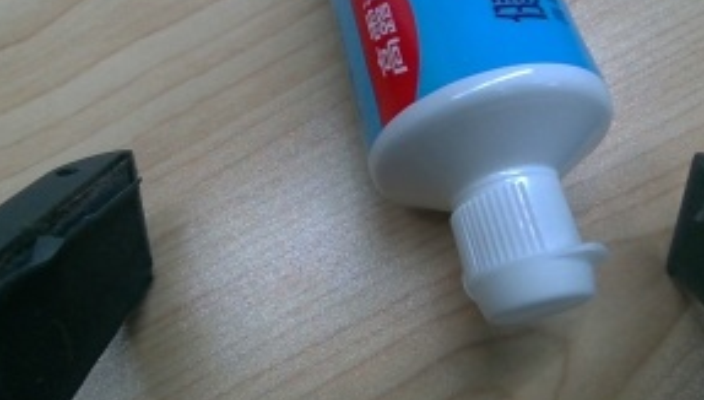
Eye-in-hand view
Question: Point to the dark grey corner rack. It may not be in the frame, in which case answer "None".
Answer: None

